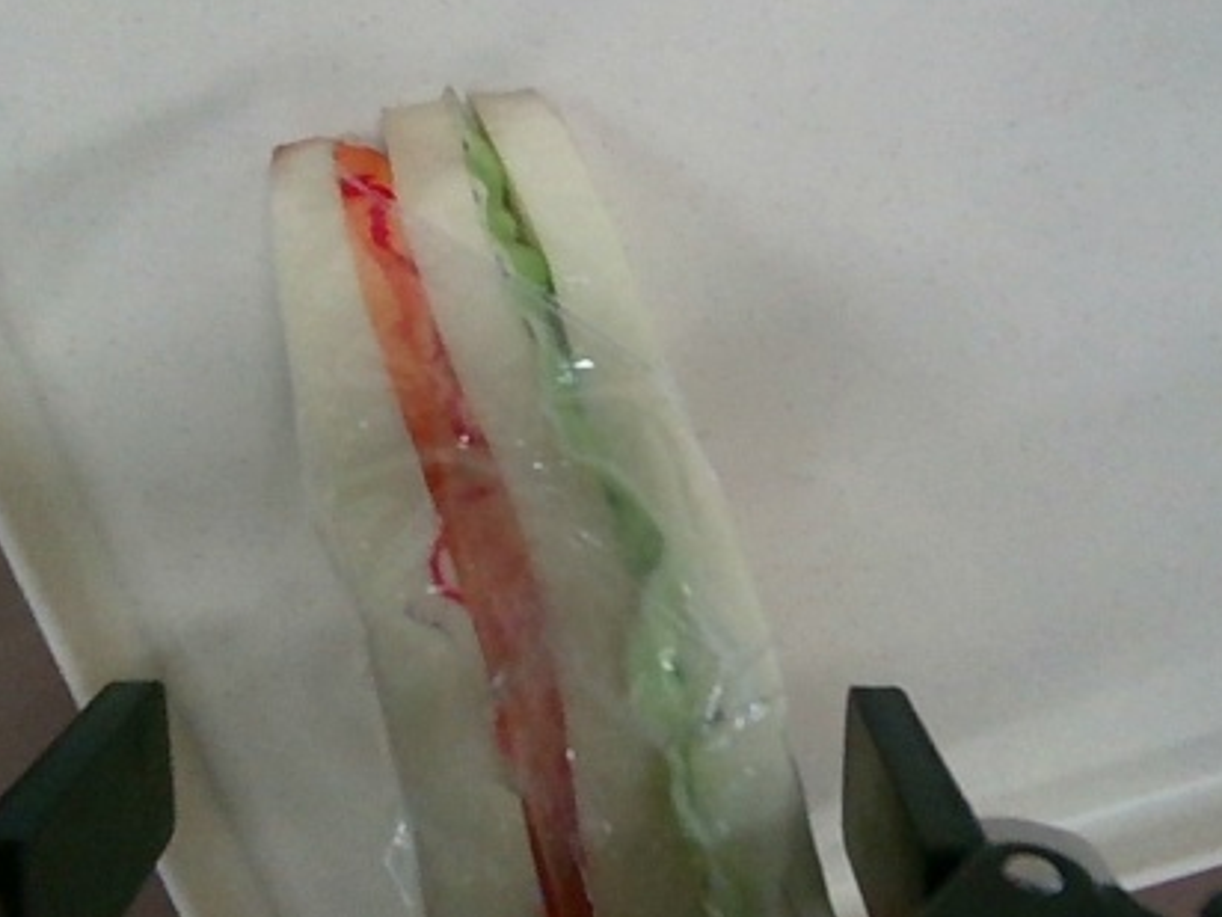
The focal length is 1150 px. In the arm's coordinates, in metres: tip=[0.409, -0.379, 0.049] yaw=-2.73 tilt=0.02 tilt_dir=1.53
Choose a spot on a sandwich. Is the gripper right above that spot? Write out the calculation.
Sandwich: pixel (532, 592)
Spot straight below the gripper: (515, 704)
Offset right in the image ≈ 0.005 m
Offset up in the image ≈ 0.023 m
Image right, in the arm's axes = (cos(yaw), sin(yaw)) = (cos(-2.73), sin(-2.73)) = (-0.916, -0.400)
Image up, in the arm's axes = (-sin(yaw), cos(yaw)) = (0.400, -0.916)
Move = offset right × image right + offset up × image up = 0.005 × (-0.916, -0.400) + 0.023 × (0.400, -0.916) = (0.005, -0.023) m
New position = tip + move = (0.409, -0.379) + (0.005, -0.023) = (0.414, -0.402) m
Distance to move = √(0.005² + (-0.023)²) = 0.024 m
Lined up (within 0.02 m)? 0.024 ≥ 0.02, so no
